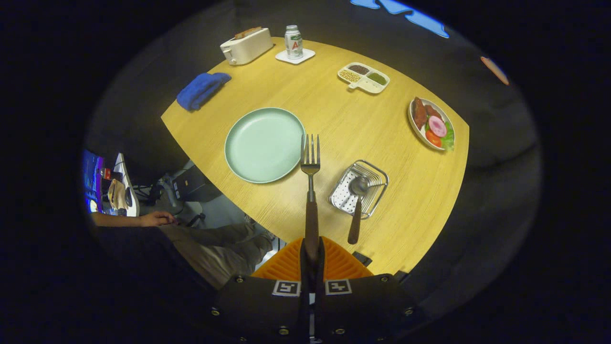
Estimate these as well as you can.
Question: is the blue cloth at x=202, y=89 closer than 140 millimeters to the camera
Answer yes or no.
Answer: no

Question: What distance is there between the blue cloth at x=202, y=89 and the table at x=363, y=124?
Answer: roughly 52.3 centimeters

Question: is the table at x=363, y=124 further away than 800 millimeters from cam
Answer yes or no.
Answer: no

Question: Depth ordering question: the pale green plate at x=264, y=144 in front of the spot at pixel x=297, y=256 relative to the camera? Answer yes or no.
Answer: no

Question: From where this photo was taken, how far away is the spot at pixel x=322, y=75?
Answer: About 39.8 centimeters from the camera.

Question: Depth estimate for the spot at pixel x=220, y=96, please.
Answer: Approximately 40.4 centimeters.

